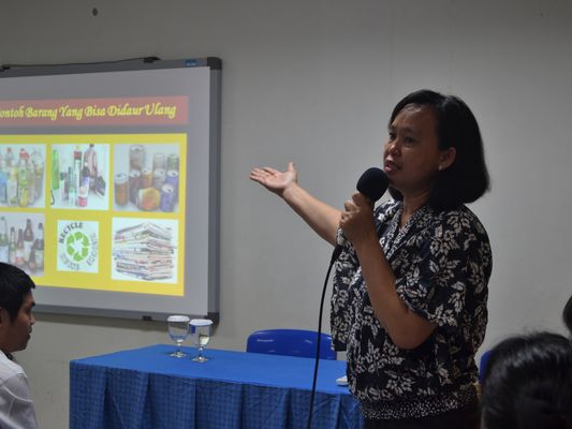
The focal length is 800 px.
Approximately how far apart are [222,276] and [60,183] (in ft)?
3.66

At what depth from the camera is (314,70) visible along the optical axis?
4.01 metres

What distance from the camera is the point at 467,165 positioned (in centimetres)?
163

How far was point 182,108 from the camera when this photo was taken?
428 cm

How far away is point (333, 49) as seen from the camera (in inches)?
156

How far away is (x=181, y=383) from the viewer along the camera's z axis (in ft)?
9.12

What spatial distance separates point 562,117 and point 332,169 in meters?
1.11

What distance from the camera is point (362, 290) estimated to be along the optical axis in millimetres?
1640

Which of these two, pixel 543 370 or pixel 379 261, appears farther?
pixel 379 261

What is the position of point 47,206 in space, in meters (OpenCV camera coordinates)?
(-1.36, -0.05, 4.59)

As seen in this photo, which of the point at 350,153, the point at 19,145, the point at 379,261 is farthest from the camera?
the point at 19,145

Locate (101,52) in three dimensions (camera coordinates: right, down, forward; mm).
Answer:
(-1040, -916, 4523)

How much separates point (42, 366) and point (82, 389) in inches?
75.7

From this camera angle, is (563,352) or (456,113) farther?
(456,113)

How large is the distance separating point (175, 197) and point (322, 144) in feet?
2.83

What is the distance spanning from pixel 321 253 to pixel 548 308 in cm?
111

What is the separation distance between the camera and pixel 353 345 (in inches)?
64.2

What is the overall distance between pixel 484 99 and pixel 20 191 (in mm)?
2655

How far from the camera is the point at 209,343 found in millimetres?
4275

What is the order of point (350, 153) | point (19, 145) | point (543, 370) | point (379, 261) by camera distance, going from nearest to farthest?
point (543, 370), point (379, 261), point (350, 153), point (19, 145)

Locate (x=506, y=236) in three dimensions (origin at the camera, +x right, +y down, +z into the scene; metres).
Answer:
(1.01, 0.10, 3.67)

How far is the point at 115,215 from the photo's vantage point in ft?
14.5

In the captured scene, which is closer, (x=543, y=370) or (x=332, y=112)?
(x=543, y=370)
